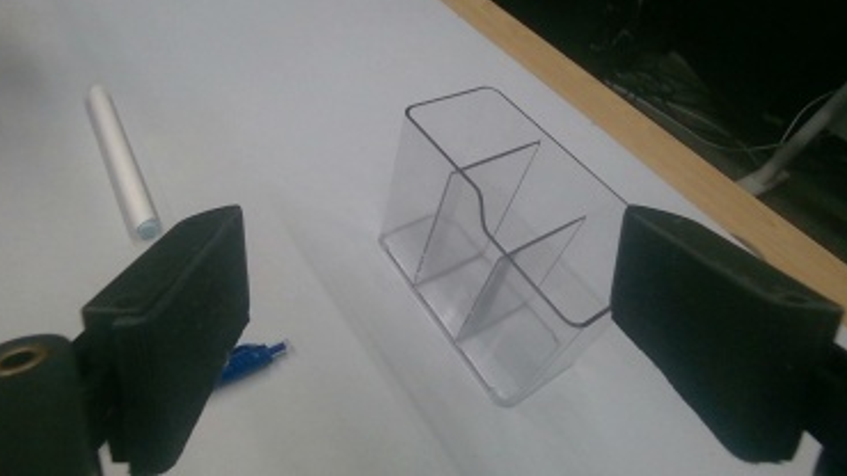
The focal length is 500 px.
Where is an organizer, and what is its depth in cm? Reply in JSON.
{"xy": [518, 259], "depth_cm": 22.9}
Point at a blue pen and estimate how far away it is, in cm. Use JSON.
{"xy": [250, 355], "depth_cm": 24.3}
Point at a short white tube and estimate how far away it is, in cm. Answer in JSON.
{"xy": [129, 188], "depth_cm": 30.0}
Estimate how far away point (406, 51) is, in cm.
48.0
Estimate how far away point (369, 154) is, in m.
0.370
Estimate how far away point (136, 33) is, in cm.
43.2
